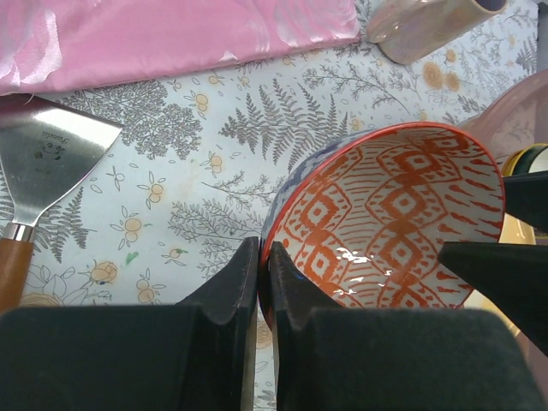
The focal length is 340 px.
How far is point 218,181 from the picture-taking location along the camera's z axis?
12.50 inches

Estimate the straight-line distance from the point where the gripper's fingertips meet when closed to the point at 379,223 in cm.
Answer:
7.5

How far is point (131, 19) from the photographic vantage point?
282 mm

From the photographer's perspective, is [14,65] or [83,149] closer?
[14,65]

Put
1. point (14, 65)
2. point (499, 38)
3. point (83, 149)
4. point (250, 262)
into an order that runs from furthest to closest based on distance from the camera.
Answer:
point (499, 38), point (83, 149), point (14, 65), point (250, 262)

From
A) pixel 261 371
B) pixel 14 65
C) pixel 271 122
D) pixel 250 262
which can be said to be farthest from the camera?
pixel 271 122

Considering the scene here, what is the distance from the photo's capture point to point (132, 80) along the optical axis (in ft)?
0.924

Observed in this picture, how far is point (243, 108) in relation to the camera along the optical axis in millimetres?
334

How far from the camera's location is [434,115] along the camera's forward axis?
1.487 feet

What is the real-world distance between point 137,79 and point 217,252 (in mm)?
166

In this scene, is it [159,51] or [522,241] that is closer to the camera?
[159,51]

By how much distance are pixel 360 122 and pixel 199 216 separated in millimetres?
222

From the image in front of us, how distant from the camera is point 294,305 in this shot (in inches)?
3.07

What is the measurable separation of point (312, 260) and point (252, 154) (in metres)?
0.177

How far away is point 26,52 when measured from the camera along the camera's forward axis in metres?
0.234

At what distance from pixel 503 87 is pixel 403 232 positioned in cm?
50.0

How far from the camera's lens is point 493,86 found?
517mm

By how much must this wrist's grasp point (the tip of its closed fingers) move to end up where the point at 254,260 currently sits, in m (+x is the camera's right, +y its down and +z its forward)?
(-0.003, 0.000, -0.033)

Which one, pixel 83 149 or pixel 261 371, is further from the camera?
pixel 261 371

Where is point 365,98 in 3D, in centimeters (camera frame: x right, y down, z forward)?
(11.8, -13.2, 40.2)

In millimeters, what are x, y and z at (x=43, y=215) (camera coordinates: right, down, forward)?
(-170, 5, 253)

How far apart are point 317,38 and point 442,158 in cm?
25.9

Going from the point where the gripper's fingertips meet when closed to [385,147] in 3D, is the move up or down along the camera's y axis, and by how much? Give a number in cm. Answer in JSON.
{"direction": "up", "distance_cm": 4.6}

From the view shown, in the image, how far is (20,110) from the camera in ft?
0.831

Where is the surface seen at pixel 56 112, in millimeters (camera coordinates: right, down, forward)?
(-167, -76, 264)

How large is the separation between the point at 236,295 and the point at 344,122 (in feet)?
1.111

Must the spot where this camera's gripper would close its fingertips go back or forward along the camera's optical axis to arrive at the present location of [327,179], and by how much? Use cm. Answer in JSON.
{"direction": "forward", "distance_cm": 1.9}
